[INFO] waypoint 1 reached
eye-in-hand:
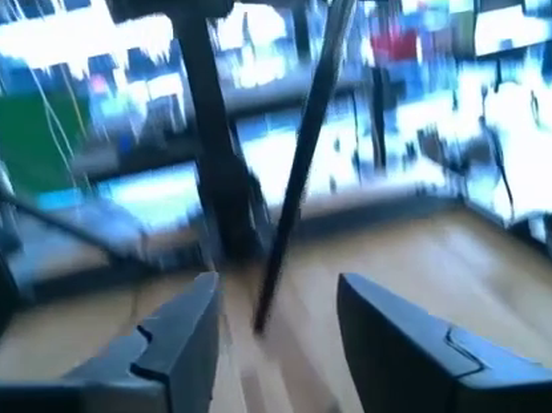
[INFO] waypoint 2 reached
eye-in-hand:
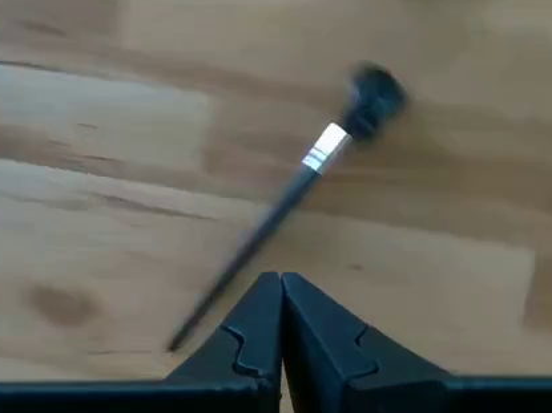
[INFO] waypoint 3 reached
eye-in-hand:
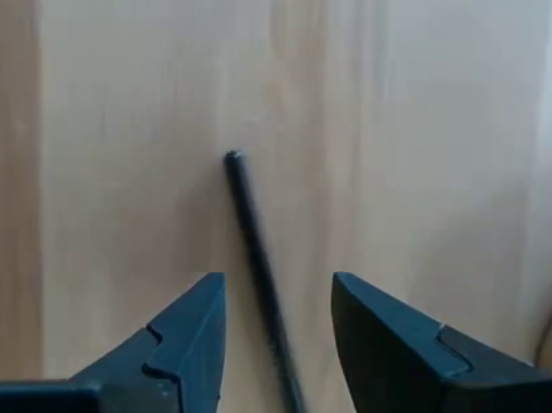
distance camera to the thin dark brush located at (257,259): 11.0 cm.
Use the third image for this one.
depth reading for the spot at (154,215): 10.6 cm.
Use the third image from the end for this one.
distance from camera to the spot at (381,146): 295.4 cm.
